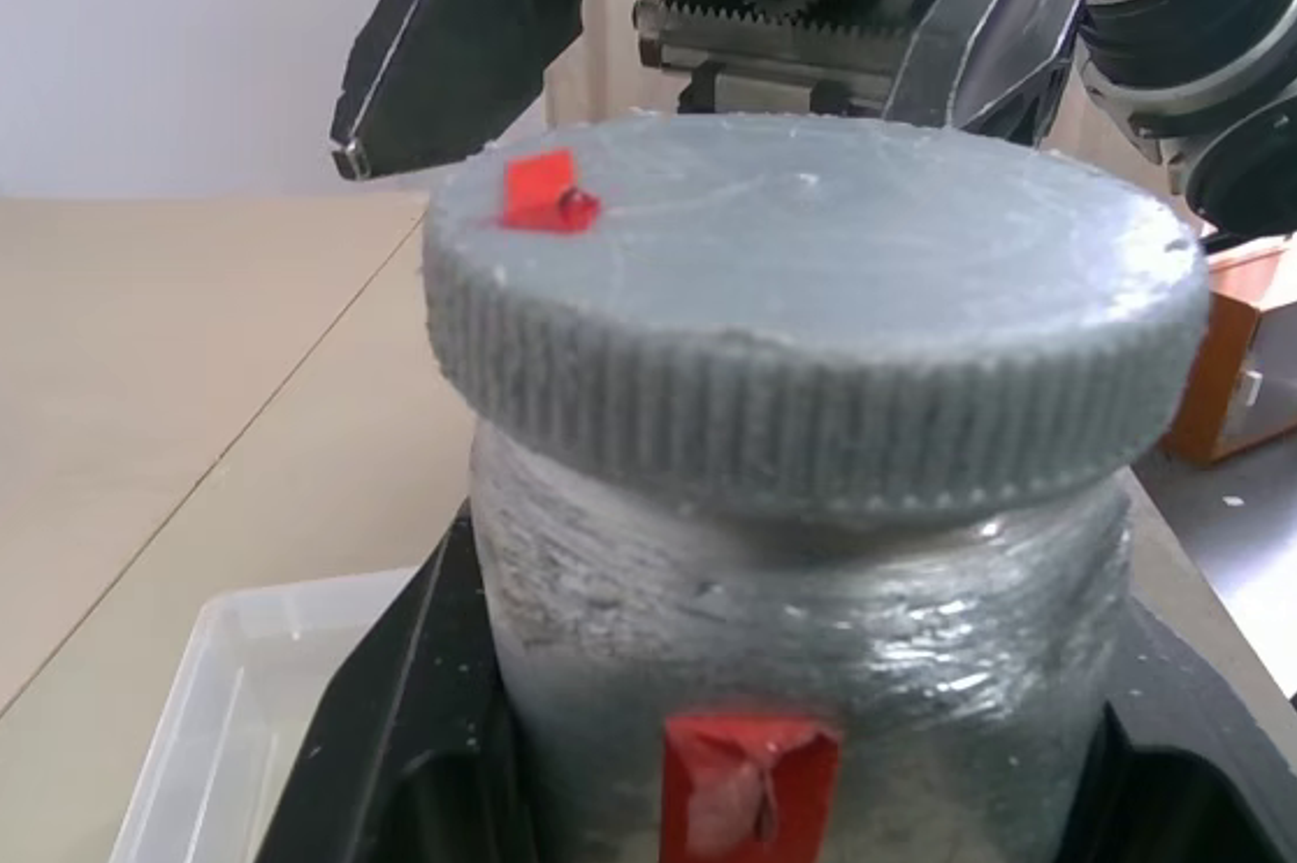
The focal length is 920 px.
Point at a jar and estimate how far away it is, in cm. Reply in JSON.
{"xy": [815, 409], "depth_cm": 5.2}
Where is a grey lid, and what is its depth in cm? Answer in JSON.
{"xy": [968, 386], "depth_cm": 5.2}
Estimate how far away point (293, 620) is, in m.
0.276
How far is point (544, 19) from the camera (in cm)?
14.3
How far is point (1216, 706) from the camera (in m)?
0.063
